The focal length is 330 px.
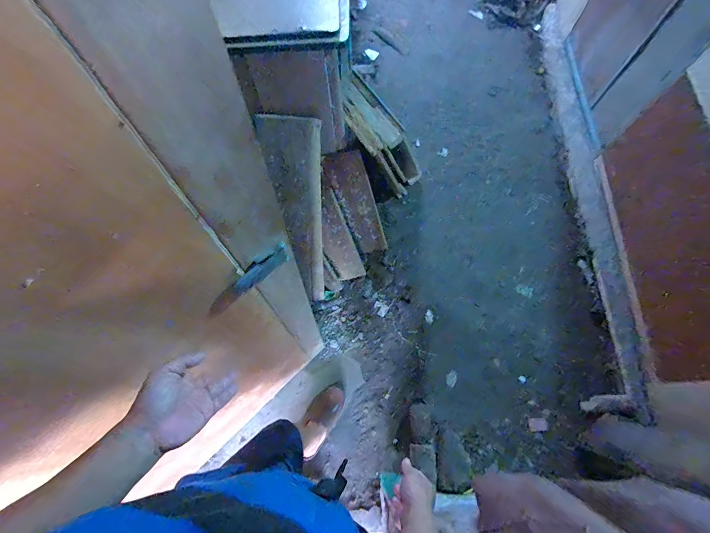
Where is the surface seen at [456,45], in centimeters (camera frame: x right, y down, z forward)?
(62.6, -135.9, 202.0)

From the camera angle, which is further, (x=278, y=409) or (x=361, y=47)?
(x=361, y=47)

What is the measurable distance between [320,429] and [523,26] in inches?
102.57

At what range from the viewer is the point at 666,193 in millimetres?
1245

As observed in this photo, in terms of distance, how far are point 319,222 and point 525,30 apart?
78.53 inches

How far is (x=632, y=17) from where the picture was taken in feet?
4.884

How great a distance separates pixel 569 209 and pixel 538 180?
0.199m

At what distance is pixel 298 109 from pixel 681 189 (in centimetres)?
138.8

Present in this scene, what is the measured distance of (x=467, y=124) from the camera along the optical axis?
175.0 cm

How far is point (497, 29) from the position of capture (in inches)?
82.37

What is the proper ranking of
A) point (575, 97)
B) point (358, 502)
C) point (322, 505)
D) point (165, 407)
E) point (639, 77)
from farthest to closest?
point (575, 97) → point (639, 77) → point (358, 502) → point (322, 505) → point (165, 407)

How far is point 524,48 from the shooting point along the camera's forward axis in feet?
6.638

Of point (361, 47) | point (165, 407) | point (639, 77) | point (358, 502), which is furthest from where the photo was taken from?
point (361, 47)

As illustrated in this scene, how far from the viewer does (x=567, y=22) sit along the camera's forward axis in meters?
2.055

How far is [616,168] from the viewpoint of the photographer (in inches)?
57.09

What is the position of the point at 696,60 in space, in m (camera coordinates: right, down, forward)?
(1.221, -0.736, 1.173)

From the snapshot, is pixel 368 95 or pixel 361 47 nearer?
pixel 368 95

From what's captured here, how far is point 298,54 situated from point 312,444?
1.217 metres

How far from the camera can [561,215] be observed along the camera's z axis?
156.0cm

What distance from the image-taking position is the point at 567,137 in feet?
5.716

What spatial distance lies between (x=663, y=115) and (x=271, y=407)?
192.2 centimetres

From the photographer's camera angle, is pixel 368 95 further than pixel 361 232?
No

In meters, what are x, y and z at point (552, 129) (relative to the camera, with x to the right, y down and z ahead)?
(1.095, -0.757, 1.816)
